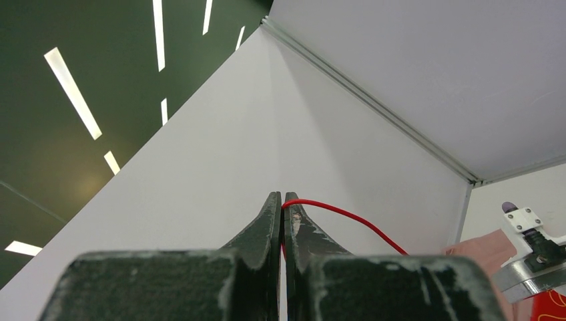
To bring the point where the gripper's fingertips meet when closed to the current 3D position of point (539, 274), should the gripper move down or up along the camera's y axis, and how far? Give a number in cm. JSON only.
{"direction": "down", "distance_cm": 6.0}

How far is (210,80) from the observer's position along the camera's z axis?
2.809 ft

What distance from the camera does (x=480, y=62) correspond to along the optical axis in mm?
748

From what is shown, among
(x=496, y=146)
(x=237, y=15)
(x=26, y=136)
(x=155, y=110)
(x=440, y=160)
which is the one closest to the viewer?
(x=496, y=146)

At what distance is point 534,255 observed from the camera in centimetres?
20.2

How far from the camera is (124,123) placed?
8.067 ft

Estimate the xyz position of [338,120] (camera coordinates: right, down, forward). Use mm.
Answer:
(171, -138, 964)

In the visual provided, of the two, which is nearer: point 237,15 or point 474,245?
point 474,245

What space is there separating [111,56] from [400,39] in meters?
1.940

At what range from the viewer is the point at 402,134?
40.73 inches

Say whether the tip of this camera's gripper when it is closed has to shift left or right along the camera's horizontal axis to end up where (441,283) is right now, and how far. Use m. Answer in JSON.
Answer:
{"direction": "right", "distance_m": 0.019}

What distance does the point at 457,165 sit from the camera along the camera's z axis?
1.040 m

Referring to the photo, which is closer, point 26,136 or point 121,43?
point 26,136

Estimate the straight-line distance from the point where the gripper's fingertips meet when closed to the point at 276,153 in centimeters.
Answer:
70.1

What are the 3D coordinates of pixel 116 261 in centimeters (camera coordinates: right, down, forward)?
(-2.0, 1.2, 3.3)

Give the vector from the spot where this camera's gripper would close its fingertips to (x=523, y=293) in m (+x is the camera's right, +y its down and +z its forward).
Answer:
(0.176, 0.079, 0.061)

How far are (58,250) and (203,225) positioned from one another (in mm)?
301

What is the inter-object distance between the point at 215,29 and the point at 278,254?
3.444 metres

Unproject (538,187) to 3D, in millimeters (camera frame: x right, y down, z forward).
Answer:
(688, 71, 783)

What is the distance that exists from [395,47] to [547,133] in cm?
48.6

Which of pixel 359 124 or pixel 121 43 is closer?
pixel 359 124

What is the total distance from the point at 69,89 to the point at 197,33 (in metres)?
1.428

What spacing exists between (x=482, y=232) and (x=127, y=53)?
235.2 cm

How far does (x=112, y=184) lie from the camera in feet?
2.229

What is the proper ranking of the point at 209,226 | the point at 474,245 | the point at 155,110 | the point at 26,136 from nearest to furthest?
1. the point at 209,226
2. the point at 474,245
3. the point at 26,136
4. the point at 155,110

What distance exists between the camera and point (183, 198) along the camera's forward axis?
720mm

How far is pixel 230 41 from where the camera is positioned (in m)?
3.529
